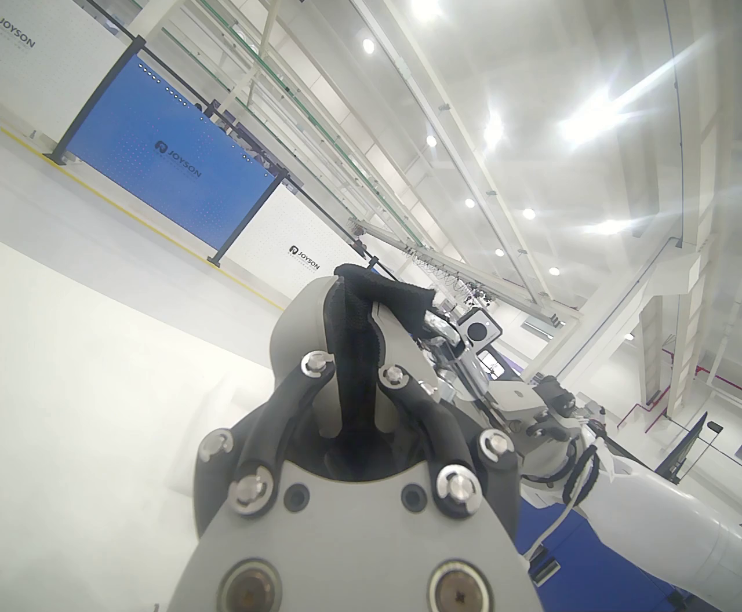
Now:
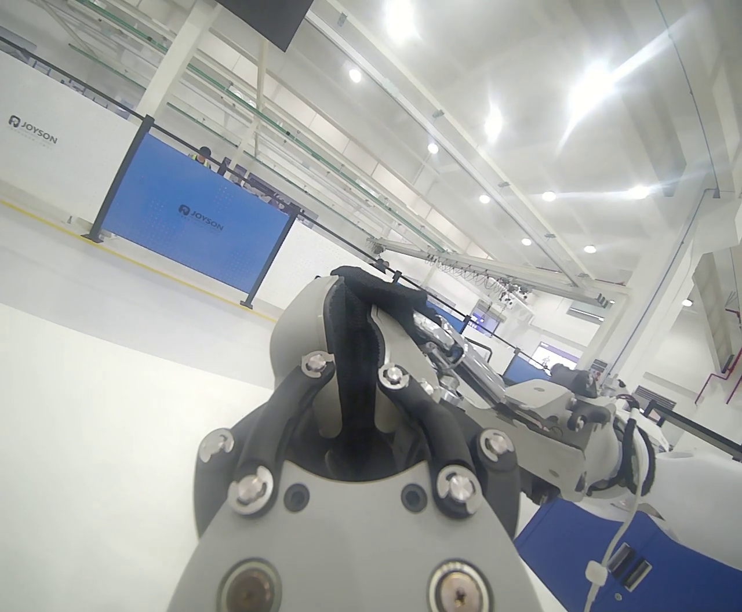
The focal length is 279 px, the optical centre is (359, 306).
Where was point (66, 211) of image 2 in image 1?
[31, 124]
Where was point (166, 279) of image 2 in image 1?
[129, 219]
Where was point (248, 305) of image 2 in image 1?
[215, 262]
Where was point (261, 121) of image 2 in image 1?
[261, 70]
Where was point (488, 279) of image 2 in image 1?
[457, 281]
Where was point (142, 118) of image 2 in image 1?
[133, 38]
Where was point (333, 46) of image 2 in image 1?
[353, 10]
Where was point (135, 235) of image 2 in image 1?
[102, 164]
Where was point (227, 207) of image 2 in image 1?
[209, 153]
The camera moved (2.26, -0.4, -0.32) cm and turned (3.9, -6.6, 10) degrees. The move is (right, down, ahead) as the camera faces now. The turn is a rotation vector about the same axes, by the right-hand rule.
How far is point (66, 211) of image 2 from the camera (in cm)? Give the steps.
In image 1: (31, 124)
Lens distortion: too large to triangulate
Estimated depth ≈ 227.1 cm
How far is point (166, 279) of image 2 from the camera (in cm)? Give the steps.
In image 1: (129, 219)
Lens distortion: too large to triangulate
Estimated depth ≈ 249.9 cm
